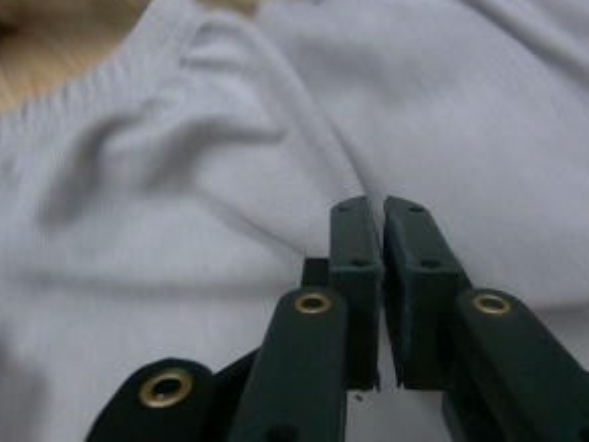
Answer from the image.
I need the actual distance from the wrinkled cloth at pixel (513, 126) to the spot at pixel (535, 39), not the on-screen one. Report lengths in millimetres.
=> Approximately 49 millimeters.
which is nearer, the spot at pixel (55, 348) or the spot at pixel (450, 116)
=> The spot at pixel (55, 348).
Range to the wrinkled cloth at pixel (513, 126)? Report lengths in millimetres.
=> Approximately 145 millimeters.
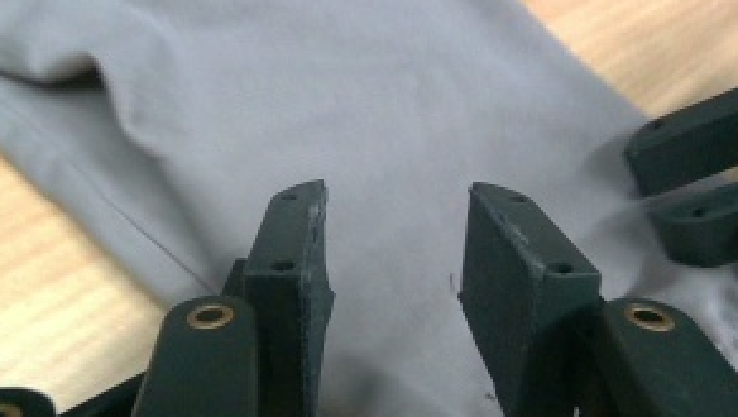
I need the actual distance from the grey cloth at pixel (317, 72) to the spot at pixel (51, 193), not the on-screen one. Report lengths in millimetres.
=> Approximately 94 millimeters.
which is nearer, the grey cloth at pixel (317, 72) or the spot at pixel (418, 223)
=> The spot at pixel (418, 223).
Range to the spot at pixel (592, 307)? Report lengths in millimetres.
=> Approximately 73 millimeters.
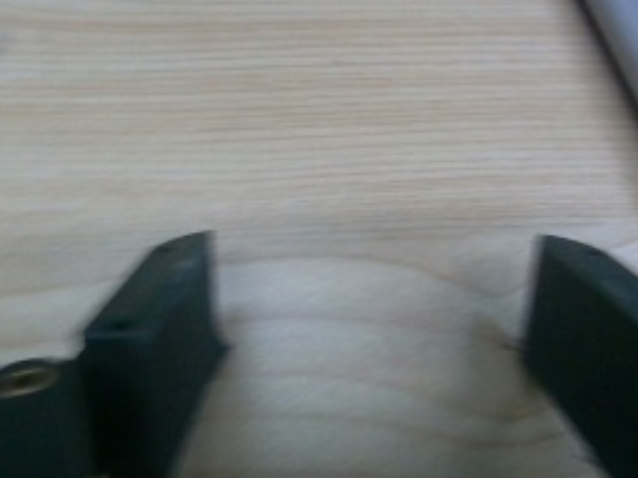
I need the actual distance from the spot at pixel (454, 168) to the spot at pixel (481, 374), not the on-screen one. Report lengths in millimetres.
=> Approximately 50 millimeters.
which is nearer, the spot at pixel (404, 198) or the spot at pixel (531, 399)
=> The spot at pixel (531, 399).
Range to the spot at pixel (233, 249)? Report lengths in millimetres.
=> Approximately 121 millimeters.
